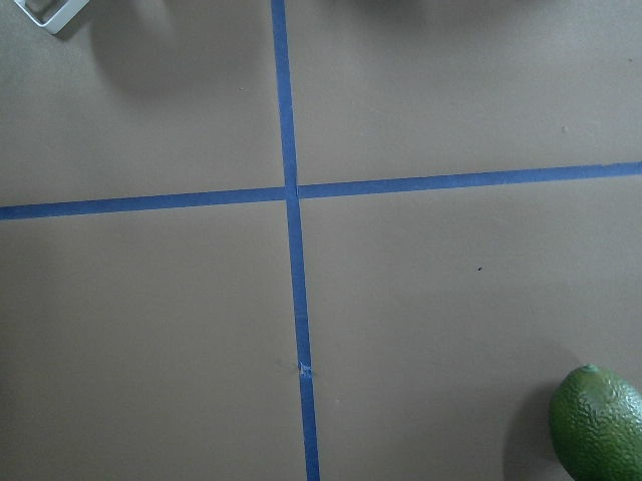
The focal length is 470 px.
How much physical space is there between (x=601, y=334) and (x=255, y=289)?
265 millimetres

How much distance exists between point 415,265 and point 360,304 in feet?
0.167

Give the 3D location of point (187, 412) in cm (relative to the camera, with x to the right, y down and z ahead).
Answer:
(-10.1, 12.7, 35.1)

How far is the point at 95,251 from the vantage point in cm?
34.5

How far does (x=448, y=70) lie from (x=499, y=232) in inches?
4.98

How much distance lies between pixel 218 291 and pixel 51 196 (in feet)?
0.460

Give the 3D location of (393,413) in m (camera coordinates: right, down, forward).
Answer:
(0.055, 0.129, 0.354)

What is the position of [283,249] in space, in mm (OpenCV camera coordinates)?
(-28, 4, 348)

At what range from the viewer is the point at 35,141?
1.118 ft

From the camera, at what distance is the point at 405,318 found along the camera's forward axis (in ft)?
1.154

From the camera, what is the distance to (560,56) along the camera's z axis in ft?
1.138

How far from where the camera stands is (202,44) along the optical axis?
341 mm

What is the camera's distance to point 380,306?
351 mm

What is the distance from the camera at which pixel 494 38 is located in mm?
345

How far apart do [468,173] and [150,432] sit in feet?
1.009

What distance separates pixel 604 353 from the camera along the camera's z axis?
356 millimetres

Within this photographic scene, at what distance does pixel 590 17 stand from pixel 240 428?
405 mm

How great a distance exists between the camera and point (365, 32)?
13.51 inches
